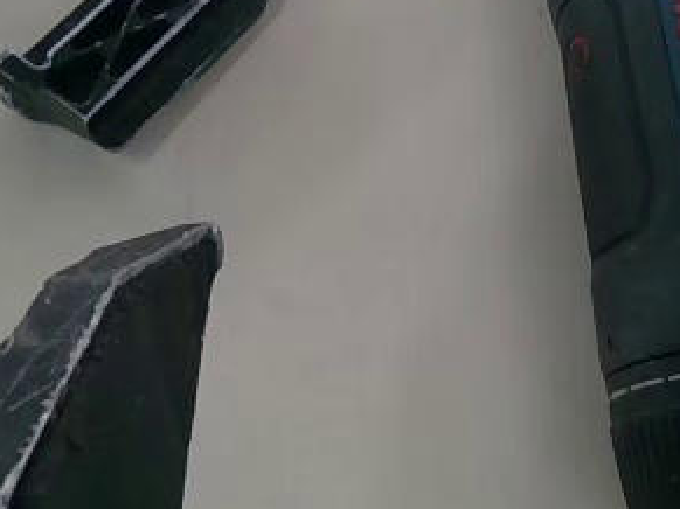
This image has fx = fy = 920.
1. I want to know how far point (68, 316) is from the camera. (Unit: inches) Tell me briefly.
Somewhere near 3.0 inches.
2. What is the depth value of point (237, 85), in inches? Tell me briefly.
About 7.2 inches from the camera.
3. Point (599, 367) or point (8, 31), farther from camera? Answer in a sentence.
That would be point (8, 31).
